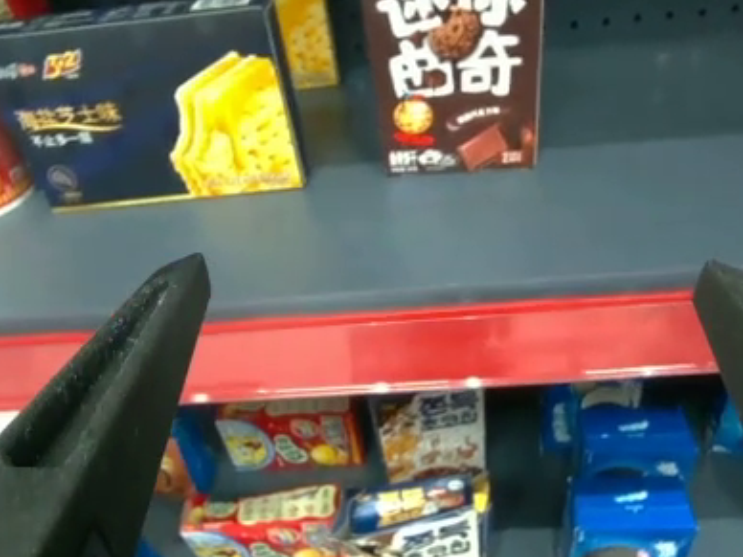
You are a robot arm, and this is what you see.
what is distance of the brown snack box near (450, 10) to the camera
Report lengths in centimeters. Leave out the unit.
30.7
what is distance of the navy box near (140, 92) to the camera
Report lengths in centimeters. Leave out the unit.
32.9
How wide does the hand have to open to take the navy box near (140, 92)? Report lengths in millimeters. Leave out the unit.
106
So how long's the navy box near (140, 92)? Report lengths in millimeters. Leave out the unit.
163
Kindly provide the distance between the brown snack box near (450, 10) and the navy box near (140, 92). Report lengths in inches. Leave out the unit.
6.6
